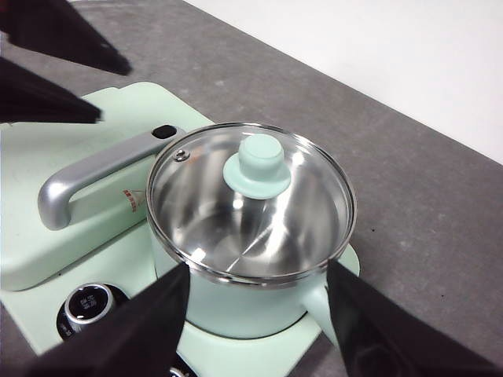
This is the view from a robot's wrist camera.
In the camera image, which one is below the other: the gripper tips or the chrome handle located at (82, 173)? In the camera image, the gripper tips are below the chrome handle located at (82, 173).
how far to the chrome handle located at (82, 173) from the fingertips About 21.3cm from the chrome handle located at (82, 173).
